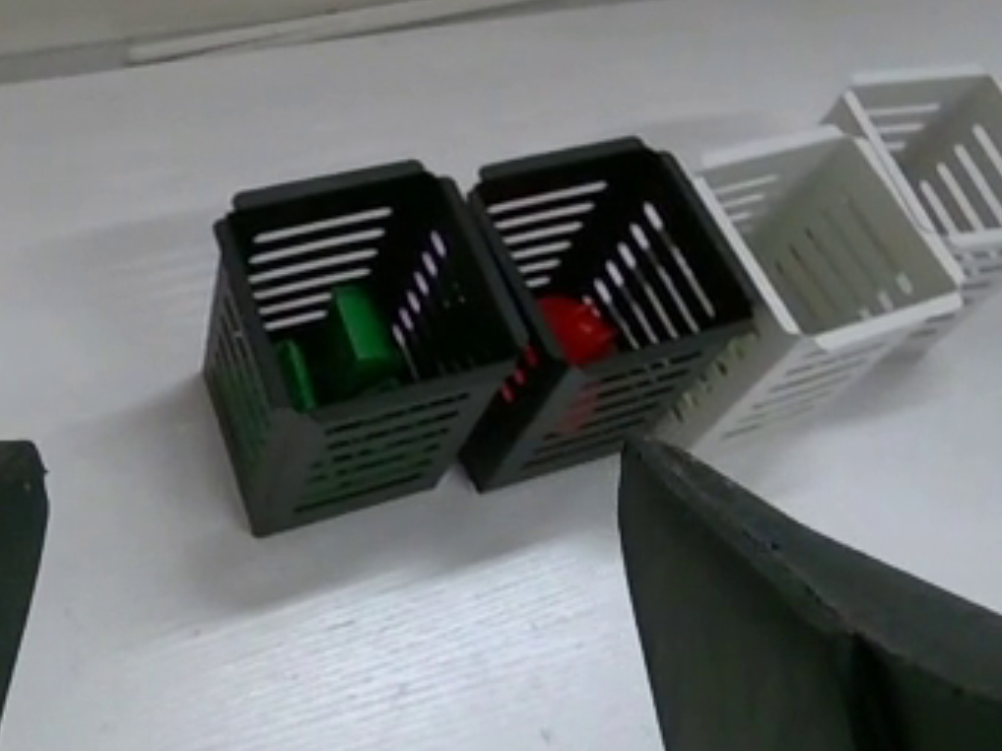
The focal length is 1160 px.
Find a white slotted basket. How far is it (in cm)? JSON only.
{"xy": [968, 161], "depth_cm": 49.8}
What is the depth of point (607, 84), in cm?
58.6
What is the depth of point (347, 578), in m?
0.43
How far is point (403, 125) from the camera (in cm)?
54.5
